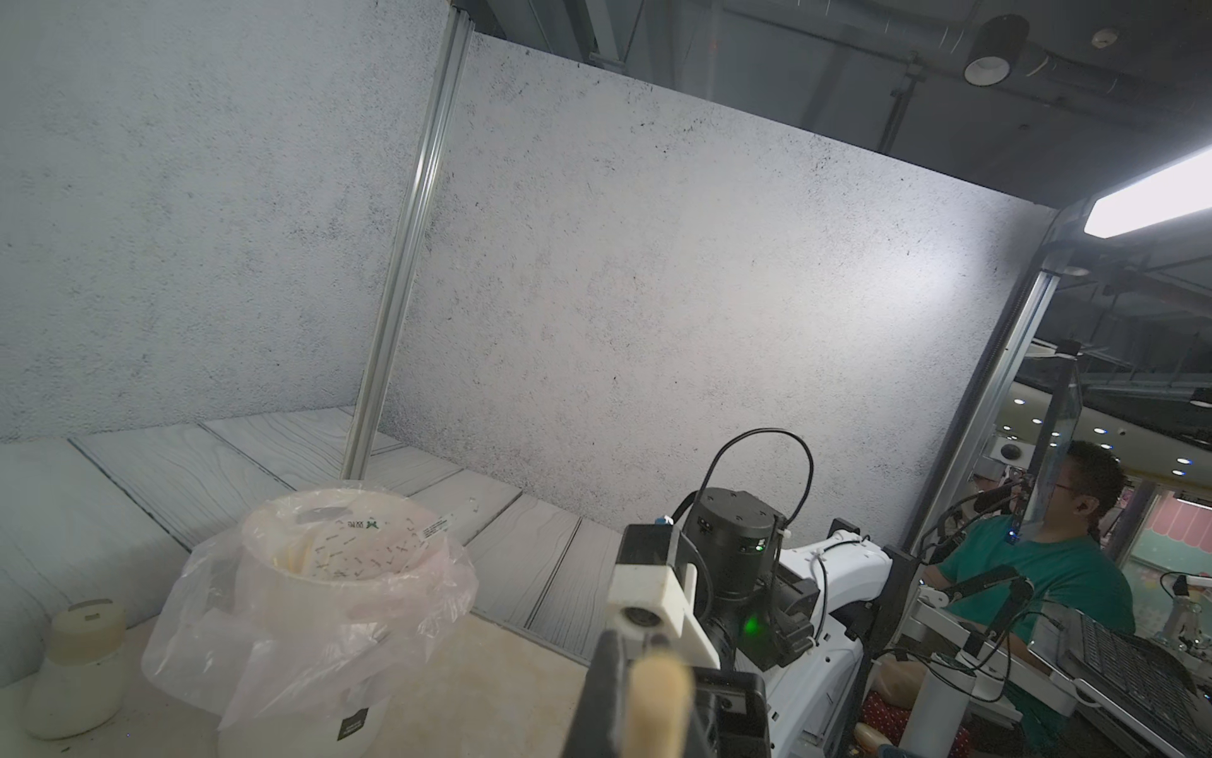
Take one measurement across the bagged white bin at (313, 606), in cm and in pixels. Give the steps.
Actual span ≈ 21.6 cm
Edge pixels: (209, 539), (396, 688)
Apparent span = √((396 − 209)² + (688 − 539)²) = 239 px
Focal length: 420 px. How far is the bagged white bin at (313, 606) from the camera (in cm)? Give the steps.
Distance = focal length × actual span ÷ apparent span = 420 × 21.6 ÷ 239 = 38.0 cm
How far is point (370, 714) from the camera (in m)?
0.48
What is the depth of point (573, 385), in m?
0.78
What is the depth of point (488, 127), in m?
0.76
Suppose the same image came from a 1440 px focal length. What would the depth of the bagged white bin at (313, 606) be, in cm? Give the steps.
Distance = focal length × actual span ÷ apparent span = 1440 × 21.6 ÷ 239 = 130.1 cm
